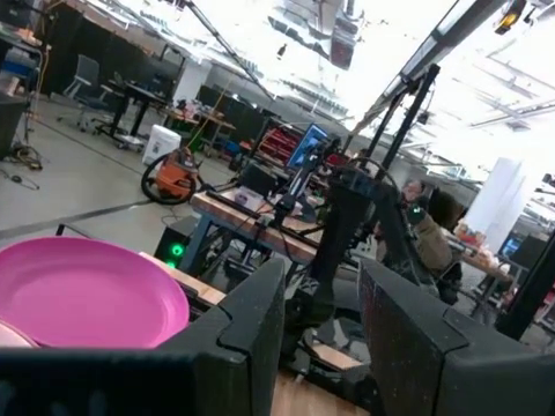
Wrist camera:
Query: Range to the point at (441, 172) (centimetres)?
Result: The point at (441, 172) sits about 517.5 centimetres away.
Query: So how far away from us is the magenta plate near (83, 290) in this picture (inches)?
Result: The depth is 16.2 inches.
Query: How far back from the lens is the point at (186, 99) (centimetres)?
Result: I'd say 543.7 centimetres.
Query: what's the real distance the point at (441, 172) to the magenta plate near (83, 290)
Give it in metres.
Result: It's about 5.419 metres.
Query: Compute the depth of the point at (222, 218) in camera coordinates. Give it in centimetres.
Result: Estimated at 178.7 centimetres.
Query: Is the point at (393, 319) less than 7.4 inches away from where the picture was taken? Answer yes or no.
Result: yes
